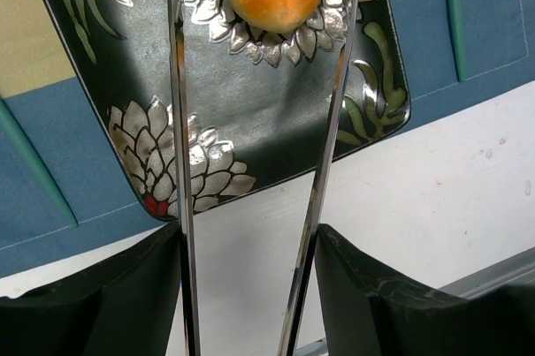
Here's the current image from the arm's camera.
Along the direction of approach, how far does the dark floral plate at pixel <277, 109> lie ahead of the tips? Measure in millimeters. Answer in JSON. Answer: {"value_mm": 109}
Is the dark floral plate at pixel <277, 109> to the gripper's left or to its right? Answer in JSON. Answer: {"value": "right"}
